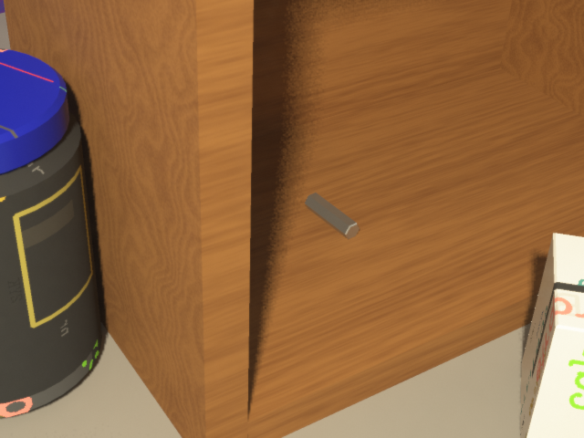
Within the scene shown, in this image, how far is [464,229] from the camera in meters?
0.462

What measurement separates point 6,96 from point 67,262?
6.4 cm

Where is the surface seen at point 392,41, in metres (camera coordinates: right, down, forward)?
(0.058, -0.102, 0.546)

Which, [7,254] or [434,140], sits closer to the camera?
[7,254]

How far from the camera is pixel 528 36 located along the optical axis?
0.581 meters

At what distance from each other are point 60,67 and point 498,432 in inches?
8.84

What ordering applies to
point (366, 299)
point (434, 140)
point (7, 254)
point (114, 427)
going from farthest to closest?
point (434, 140)
point (366, 299)
point (114, 427)
point (7, 254)

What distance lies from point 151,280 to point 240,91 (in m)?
0.102

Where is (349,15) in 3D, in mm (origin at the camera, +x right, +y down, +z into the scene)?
(32, -112, 519)

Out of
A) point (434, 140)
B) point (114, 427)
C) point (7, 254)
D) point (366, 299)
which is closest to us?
point (7, 254)

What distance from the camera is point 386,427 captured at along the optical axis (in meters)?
0.378

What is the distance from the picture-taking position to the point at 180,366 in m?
0.347

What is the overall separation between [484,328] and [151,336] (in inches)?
5.78

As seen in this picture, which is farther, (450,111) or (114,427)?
(450,111)

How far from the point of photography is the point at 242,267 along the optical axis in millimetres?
310

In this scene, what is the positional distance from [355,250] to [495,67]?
222 mm

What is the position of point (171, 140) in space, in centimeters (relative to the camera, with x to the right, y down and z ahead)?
(-3.7, -2.4, 29.1)

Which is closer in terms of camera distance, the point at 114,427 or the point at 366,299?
the point at 114,427

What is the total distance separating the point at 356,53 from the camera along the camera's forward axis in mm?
536

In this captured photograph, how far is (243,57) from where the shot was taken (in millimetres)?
267

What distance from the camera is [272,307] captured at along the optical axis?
16.11 inches

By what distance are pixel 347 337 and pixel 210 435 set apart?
78 mm

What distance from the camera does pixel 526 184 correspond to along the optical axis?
1.631 feet
